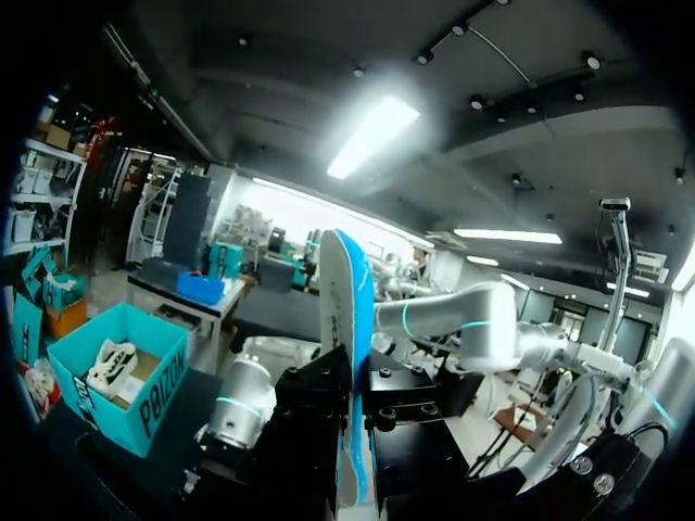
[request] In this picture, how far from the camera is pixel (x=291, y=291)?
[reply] 2.32 m
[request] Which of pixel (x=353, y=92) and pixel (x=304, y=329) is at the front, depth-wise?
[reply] Pixel (x=304, y=329)
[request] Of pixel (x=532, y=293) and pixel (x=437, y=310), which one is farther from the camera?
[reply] Pixel (x=532, y=293)
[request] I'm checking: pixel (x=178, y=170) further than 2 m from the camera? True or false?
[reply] True
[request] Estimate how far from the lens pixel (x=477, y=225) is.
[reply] 5.27 m
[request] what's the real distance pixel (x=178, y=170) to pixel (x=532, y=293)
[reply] 10.04 m
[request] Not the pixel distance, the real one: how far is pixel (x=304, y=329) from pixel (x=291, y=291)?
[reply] 1.01 m
